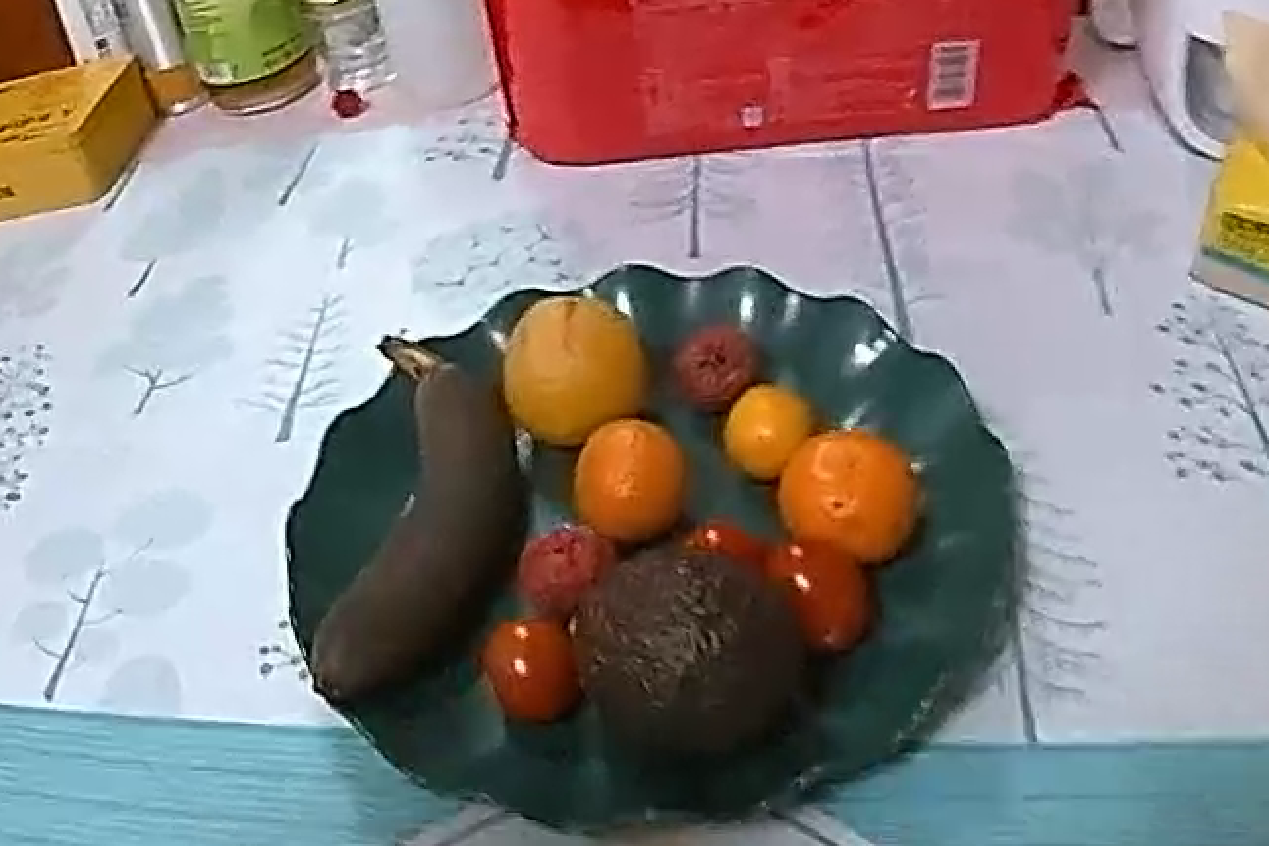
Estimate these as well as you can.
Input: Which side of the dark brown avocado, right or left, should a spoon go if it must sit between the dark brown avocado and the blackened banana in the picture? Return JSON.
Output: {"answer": "left"}
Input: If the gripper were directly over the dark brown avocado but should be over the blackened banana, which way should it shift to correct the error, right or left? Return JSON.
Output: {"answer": "left"}
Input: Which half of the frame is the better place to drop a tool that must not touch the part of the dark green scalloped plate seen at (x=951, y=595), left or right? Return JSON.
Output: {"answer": "left"}
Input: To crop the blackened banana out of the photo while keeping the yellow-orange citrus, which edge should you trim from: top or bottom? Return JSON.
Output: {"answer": "bottom"}
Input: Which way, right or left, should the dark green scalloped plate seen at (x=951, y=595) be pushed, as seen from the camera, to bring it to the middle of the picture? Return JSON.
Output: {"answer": "left"}
